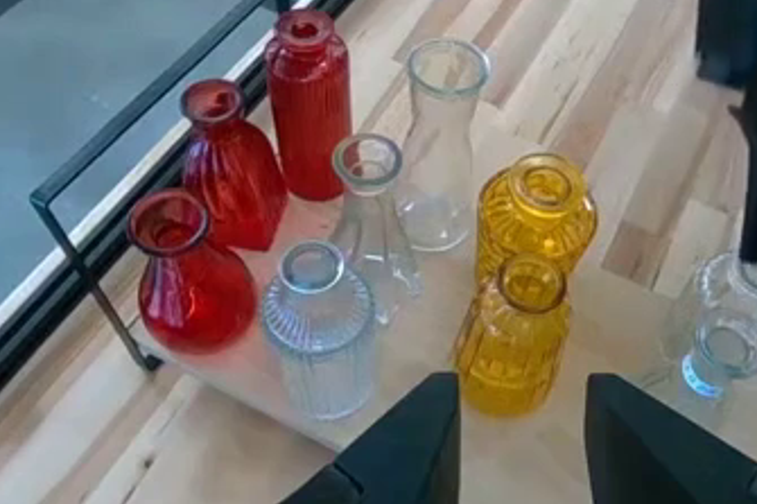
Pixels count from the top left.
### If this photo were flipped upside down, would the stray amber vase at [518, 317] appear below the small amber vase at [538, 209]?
No

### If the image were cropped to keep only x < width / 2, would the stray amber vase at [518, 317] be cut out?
Yes

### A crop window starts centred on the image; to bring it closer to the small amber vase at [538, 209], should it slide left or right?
Right

